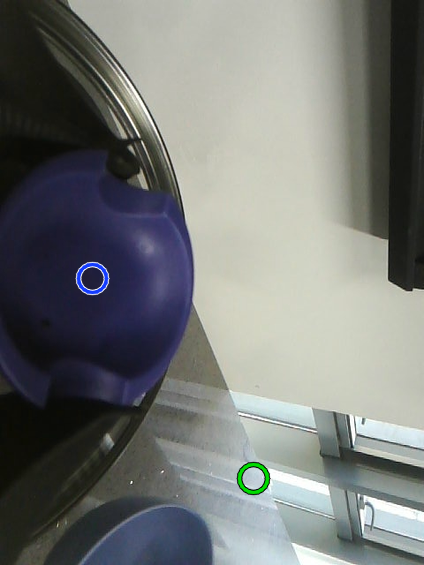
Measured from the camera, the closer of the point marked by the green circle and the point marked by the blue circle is the point marked by the blue circle.
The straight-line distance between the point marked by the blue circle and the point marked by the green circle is 95.7 cm.
